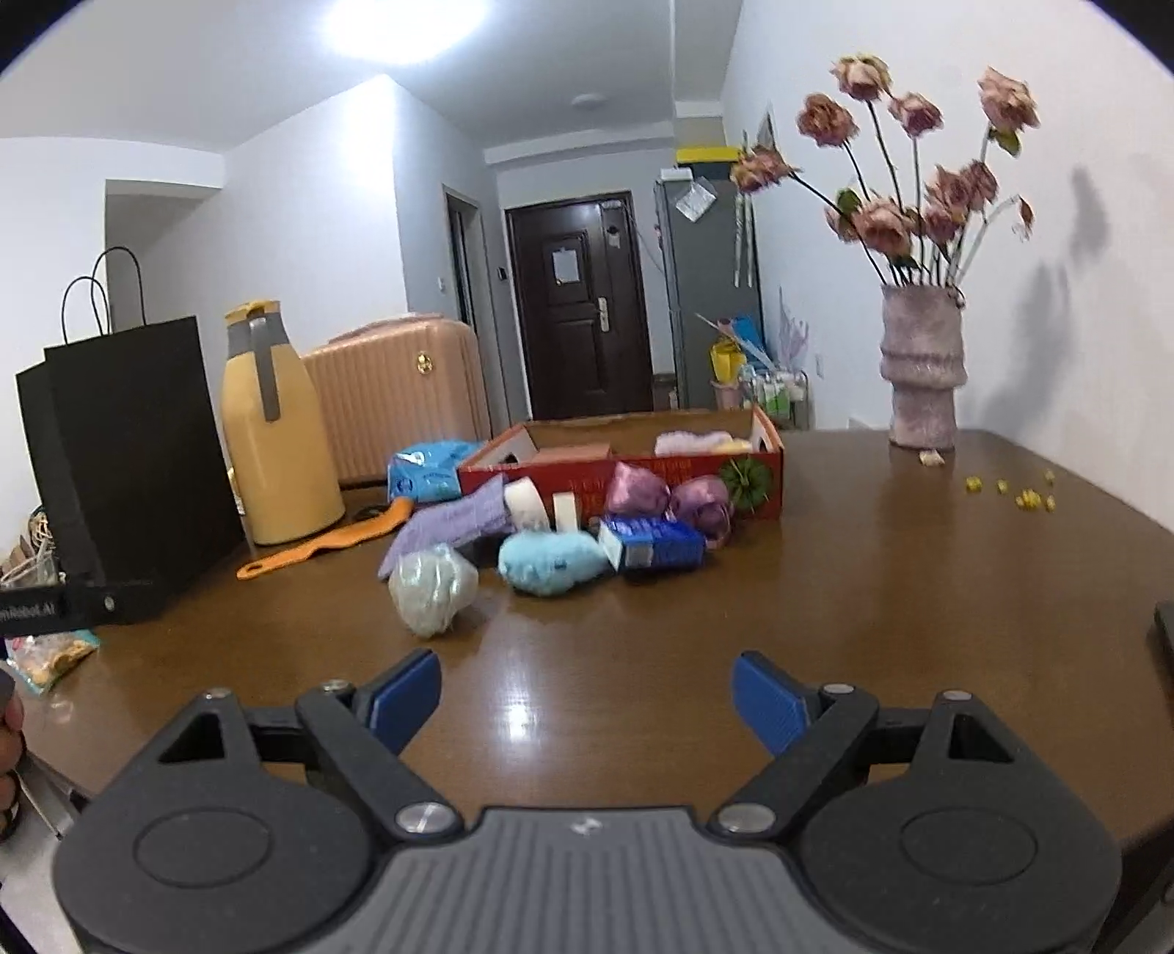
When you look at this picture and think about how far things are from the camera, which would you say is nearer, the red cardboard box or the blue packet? The blue packet
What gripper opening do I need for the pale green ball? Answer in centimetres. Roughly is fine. 7 centimetres
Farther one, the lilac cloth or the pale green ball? The lilac cloth
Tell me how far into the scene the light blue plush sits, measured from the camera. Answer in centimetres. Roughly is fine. 41 centimetres
